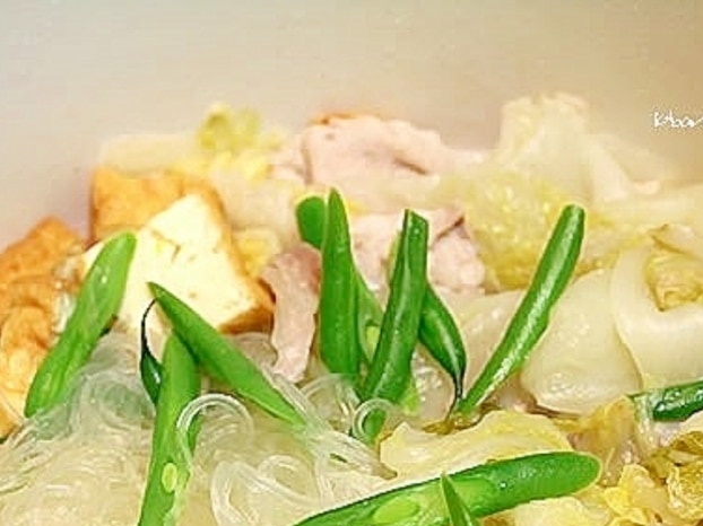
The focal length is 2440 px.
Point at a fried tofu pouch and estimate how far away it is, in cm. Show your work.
Pixel: (178, 247)
Endpoints: (96, 168), (263, 329)
Size in pixels = sqrt((263 - 96)^2 + (329 - 168)^2) = 232 px
Real size ≈ 4.9 cm
Depth = focal length * real size / size in pixels = 2440 * 4.9 / 232 = 51.5 cm
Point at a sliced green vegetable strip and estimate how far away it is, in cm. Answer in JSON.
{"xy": [431, 506], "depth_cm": 43.0}
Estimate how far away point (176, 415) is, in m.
0.459
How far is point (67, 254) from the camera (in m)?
0.535
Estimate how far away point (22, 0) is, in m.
0.528
